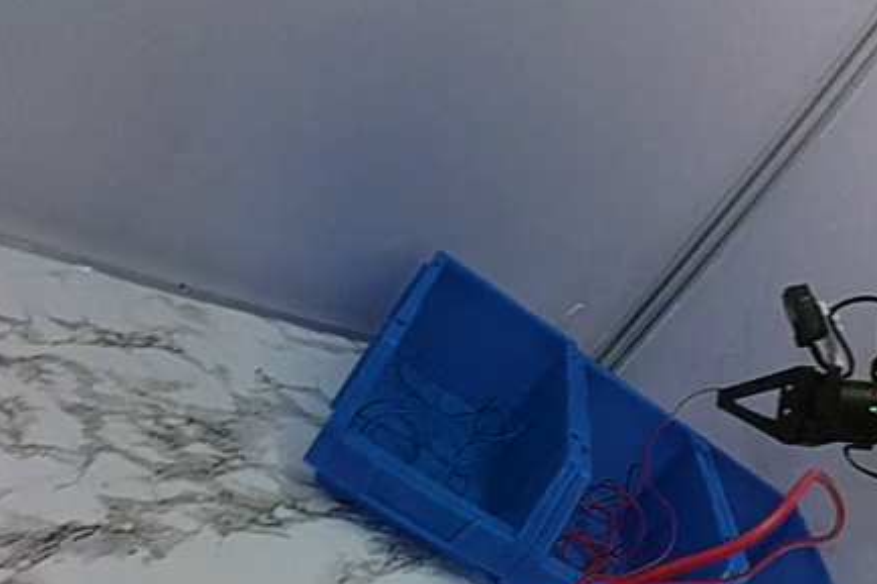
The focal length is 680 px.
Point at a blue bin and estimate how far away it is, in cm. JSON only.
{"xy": [455, 433], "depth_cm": 57.9}
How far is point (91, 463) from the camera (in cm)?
31.1
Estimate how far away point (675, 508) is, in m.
0.575
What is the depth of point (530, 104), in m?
0.589
